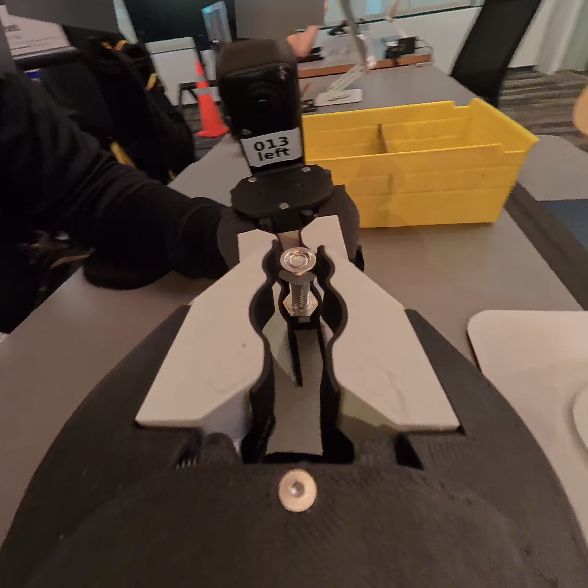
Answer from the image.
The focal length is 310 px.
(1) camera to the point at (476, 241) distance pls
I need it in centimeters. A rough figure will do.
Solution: 37 cm.
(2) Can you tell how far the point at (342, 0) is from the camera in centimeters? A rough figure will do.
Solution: 91 cm.
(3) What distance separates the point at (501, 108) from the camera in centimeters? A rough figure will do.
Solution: 296 cm.
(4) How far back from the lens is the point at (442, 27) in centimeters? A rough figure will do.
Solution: 377 cm.
